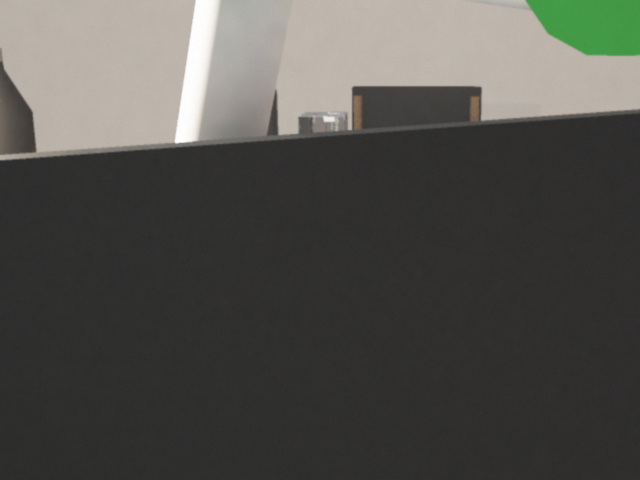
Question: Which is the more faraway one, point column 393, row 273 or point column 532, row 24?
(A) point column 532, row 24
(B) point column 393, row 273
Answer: (A) point column 532, row 24

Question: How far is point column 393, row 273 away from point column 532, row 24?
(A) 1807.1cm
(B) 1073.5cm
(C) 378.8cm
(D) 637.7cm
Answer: (C) 378.8cm

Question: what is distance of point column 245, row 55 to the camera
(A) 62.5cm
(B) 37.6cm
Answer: (A) 62.5cm

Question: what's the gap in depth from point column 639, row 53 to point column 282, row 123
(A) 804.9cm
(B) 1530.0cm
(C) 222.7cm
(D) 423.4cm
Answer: (D) 423.4cm

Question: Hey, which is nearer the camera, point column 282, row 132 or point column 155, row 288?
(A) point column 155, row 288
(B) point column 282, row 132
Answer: (A) point column 155, row 288

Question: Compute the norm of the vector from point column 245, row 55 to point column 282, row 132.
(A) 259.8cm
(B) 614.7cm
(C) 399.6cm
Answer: (C) 399.6cm

